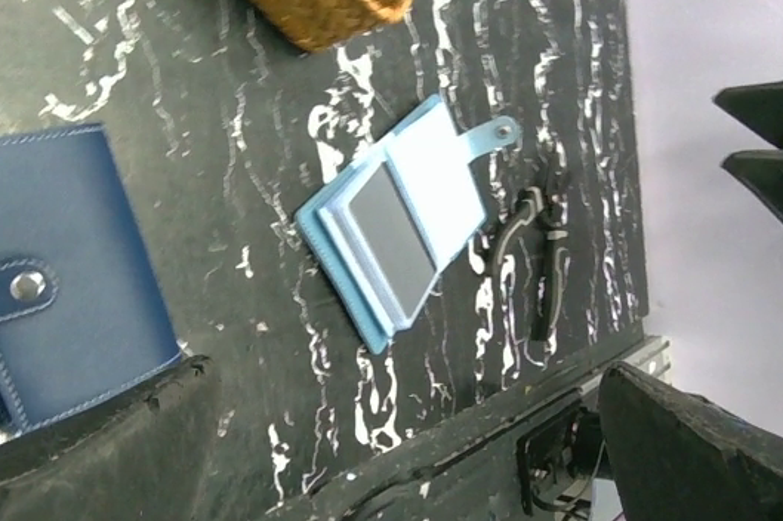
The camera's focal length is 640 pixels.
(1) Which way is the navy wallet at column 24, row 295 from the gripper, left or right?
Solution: Going by the photo, left.
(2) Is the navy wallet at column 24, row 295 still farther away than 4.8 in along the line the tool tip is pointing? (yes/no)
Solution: no
